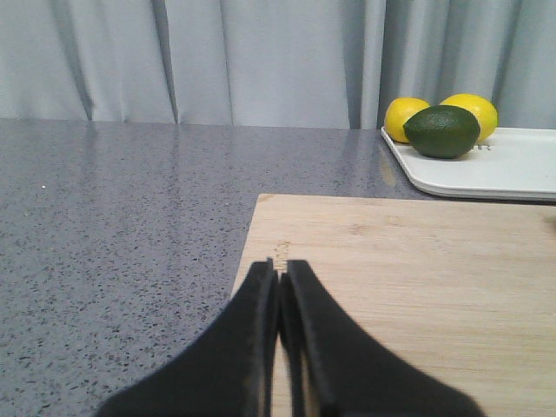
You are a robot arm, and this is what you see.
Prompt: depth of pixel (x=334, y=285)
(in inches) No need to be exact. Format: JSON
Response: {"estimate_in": 10}

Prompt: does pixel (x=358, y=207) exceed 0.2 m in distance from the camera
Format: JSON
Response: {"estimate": true}

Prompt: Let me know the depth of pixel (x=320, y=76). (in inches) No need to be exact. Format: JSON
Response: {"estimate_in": 26}

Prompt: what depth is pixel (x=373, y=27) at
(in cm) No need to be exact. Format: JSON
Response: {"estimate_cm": 62}

